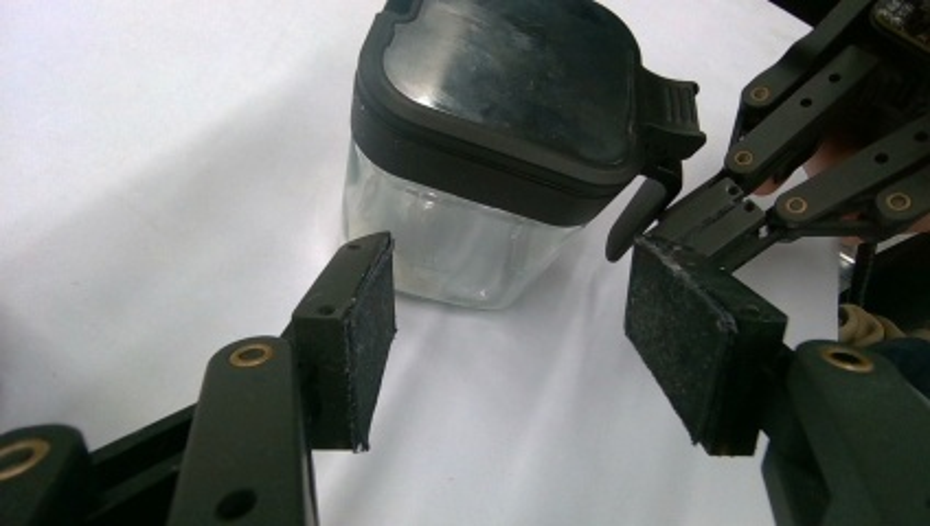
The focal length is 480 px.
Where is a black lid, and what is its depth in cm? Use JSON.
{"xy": [498, 115], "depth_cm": 11.7}
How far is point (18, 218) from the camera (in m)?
0.15
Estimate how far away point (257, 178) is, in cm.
18.4
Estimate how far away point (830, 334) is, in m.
0.23
